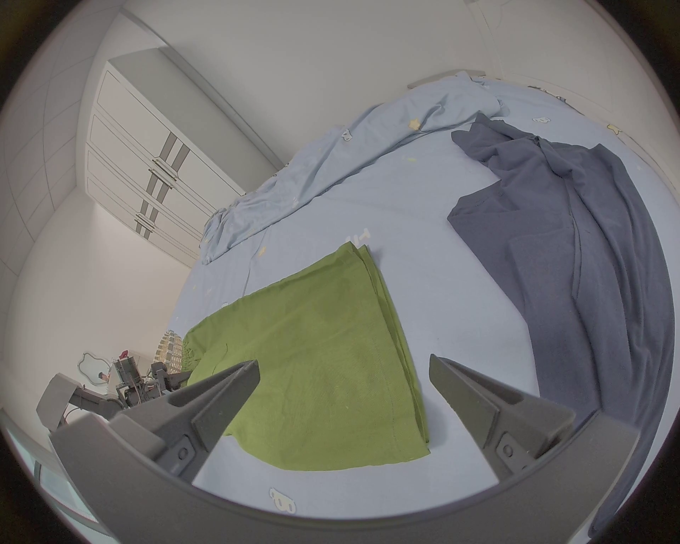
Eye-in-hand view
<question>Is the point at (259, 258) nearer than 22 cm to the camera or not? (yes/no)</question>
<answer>no</answer>
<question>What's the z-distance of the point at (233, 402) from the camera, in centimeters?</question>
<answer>Somewhere near 6.0 cm.</answer>
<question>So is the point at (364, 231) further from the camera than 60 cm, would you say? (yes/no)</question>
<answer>no</answer>
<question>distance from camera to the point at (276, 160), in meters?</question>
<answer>Its depth is about 1.382 m.</answer>
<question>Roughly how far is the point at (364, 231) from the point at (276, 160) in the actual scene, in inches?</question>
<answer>59.6 in</answer>
